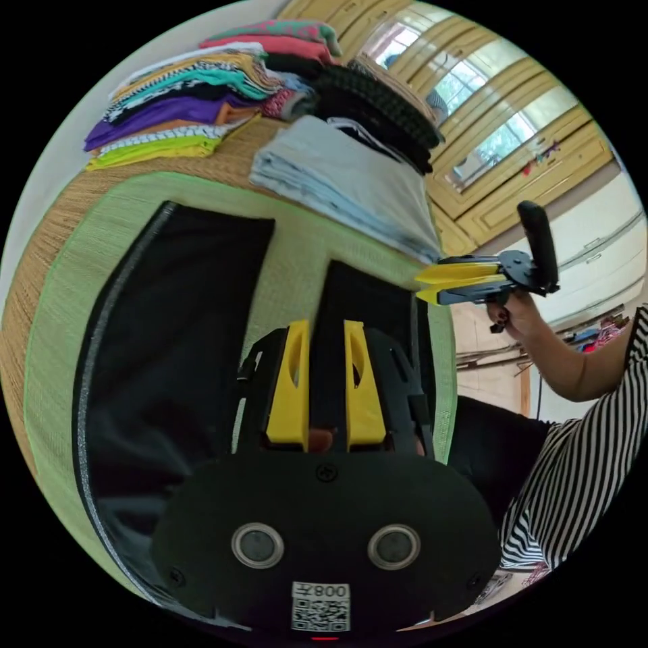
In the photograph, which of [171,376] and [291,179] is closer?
[171,376]

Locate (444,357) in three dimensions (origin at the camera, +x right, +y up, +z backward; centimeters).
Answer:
(21.0, -4.7, -30.1)

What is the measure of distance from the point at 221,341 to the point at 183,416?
0.09m

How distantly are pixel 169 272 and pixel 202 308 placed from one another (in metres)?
0.07

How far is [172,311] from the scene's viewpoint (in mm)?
165

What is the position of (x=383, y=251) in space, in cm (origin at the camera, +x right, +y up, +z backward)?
(10.3, 14.5, -32.2)

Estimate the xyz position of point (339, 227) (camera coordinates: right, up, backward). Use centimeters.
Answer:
(2.2, 17.9, -30.0)

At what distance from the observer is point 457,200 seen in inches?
35.80

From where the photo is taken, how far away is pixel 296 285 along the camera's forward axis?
0.24m

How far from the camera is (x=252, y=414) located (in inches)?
2.68

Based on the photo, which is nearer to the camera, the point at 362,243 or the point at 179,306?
the point at 179,306

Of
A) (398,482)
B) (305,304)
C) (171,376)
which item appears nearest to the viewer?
(398,482)

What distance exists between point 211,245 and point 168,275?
66 mm

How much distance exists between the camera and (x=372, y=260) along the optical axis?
0.30 meters

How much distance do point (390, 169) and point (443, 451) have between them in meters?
0.63

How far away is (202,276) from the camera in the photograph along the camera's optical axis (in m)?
0.19

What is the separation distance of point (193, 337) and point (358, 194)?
34.6cm

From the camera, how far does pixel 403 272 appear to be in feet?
1.06

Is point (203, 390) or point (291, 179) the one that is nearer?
point (203, 390)

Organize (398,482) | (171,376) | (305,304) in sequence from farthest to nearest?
(305,304) > (171,376) > (398,482)

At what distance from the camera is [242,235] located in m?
0.22

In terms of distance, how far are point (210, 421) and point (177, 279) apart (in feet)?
0.53

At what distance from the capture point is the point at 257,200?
0.826 feet
